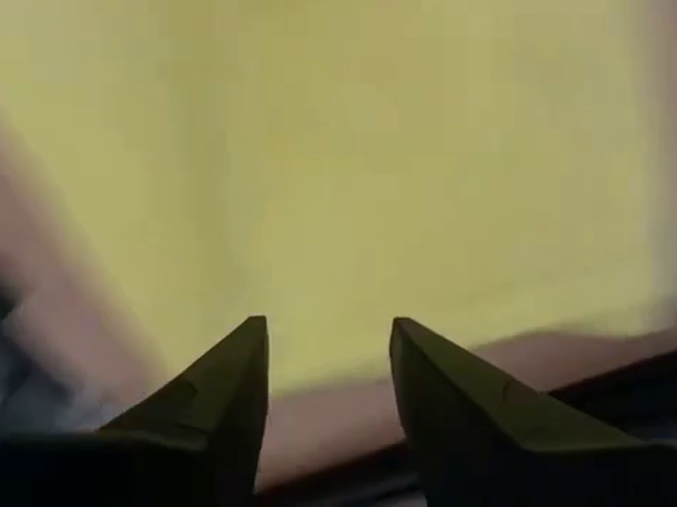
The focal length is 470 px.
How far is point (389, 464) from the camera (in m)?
0.248
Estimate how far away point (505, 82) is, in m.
0.156
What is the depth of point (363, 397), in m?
0.235
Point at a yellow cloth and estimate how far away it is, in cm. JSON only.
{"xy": [336, 161], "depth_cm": 17.9}
